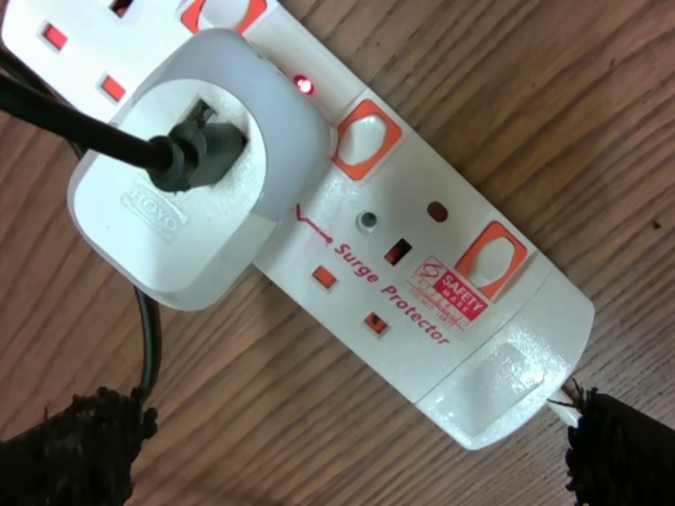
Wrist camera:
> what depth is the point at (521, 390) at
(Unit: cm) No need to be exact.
14 centimetres
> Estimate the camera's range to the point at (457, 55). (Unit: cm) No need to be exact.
14 centimetres
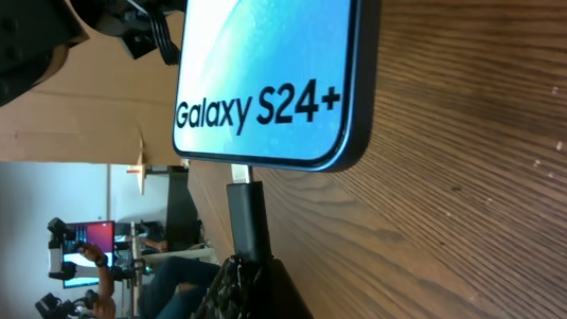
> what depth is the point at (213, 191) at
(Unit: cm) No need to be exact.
63 centimetres
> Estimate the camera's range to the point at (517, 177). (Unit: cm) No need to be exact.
16 centimetres
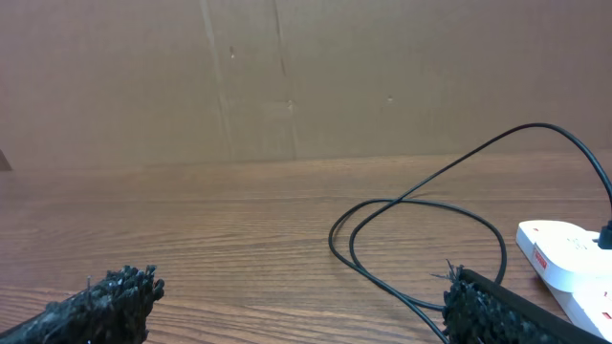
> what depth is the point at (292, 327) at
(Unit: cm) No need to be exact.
29 centimetres
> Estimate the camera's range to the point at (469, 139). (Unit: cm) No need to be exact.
57 centimetres
